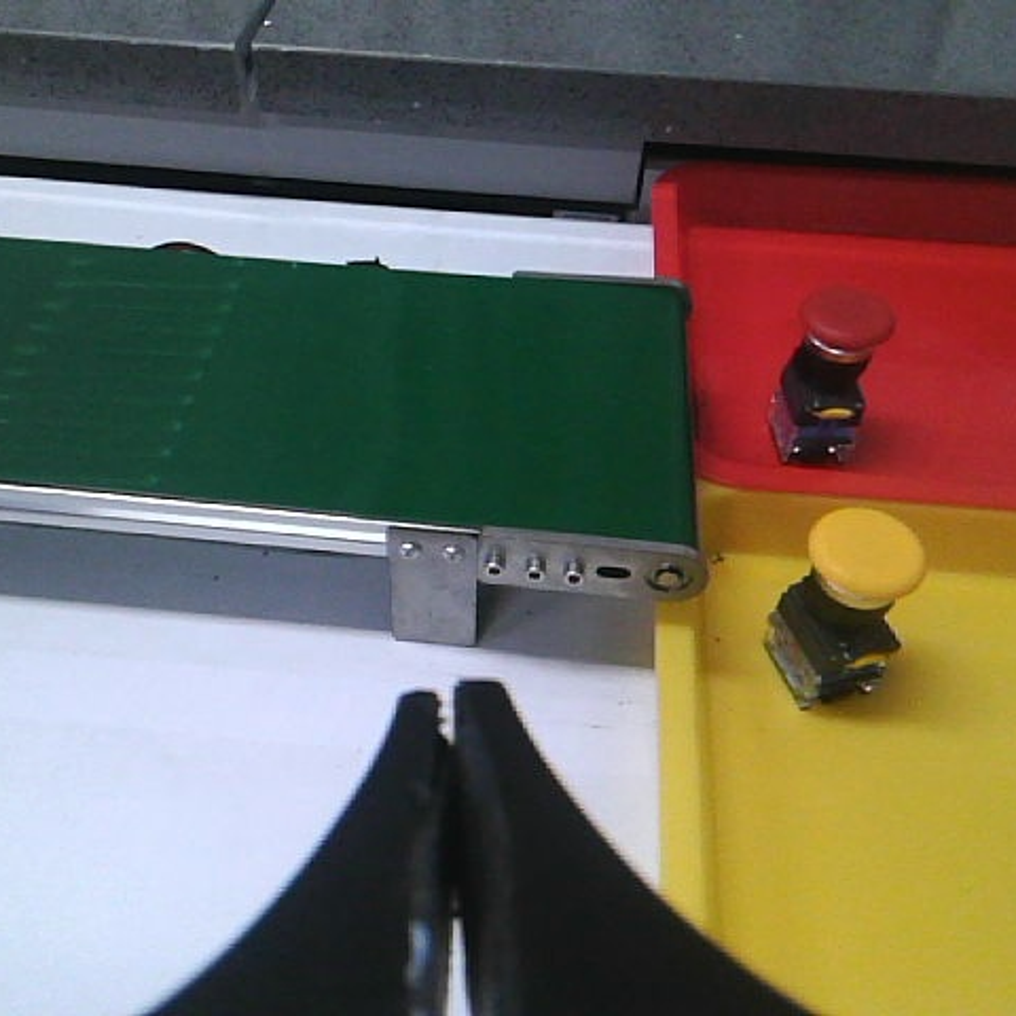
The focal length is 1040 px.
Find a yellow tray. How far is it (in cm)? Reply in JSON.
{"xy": [906, 847], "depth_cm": 35.8}
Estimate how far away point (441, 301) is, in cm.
45.4
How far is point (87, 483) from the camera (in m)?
0.38
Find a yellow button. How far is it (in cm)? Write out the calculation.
Position in the image: (864, 551)
Opposite edges: (819, 578), (913, 531)
Size in the image = sqrt((913 - 819)^2 + (578 - 531)^2) = 105 px
True size ≈ 3.7 cm
Depth = focal length * true size / size in the image = 1040 * 3.7 / 105 = 36.6 cm
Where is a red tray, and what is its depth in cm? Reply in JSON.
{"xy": [995, 386], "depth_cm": 51.5}
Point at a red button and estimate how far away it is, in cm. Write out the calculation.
Position in the image: (851, 318)
Opposite edges: (803, 319), (894, 319)
Size in the image = 894 - 803 = 91 px
True size ≈ 3.6 cm
Depth = focal length * true size / size in the image = 1040 * 3.6 / 91 = 41.1 cm
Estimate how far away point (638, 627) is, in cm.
42.2
